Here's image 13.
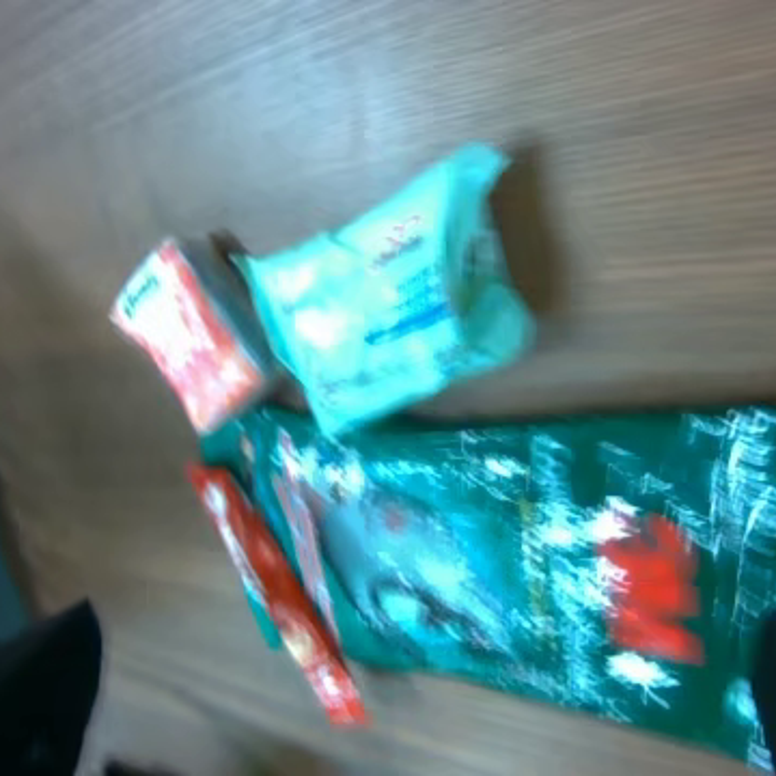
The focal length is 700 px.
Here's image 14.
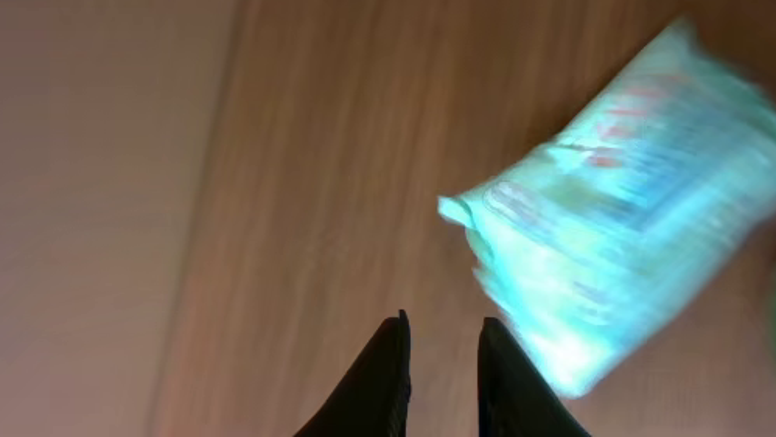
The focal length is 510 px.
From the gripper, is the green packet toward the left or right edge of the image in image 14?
right
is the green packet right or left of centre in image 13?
right
